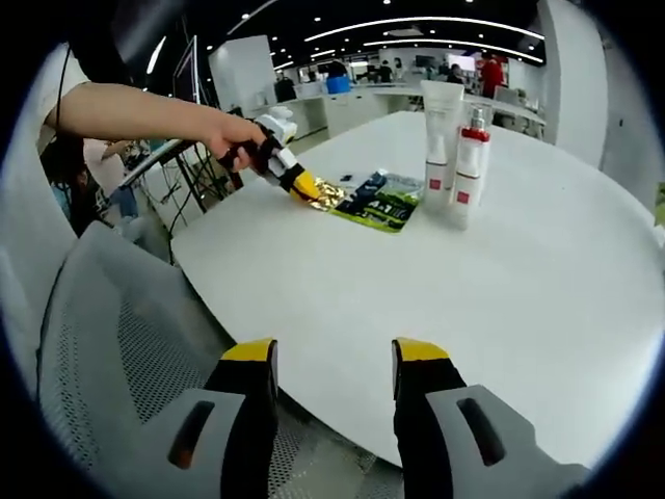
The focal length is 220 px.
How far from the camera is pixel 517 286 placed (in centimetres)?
18.1

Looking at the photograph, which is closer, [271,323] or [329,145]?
[271,323]

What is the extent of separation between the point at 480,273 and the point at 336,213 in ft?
0.717

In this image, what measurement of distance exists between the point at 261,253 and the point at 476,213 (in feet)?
1.060

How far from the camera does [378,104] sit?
226.1cm

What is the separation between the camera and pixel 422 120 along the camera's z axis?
757 mm

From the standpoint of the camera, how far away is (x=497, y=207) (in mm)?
285

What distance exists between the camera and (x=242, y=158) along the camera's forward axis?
318 mm

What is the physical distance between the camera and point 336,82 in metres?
2.406

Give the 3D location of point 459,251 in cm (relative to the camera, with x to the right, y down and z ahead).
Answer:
(15.3, 0.7, 23.7)

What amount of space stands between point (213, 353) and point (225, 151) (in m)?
0.298

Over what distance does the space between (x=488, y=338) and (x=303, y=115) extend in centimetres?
389.7

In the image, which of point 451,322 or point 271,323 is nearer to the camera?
point 451,322

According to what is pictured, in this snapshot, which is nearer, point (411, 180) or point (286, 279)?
point (286, 279)

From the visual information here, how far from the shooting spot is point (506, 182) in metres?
0.336

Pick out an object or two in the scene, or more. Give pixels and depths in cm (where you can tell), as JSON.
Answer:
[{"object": "grey mesh chair", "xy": [114, 344]}, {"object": "red cap", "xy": [476, 134], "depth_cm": 19.7}, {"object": "white tube", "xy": [442, 125], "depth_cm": 22.6}, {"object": "round white table", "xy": [520, 301]}]

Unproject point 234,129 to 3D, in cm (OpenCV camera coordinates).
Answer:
(-15.4, -17.9, 28.1)

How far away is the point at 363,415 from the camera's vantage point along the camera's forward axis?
5.25 inches
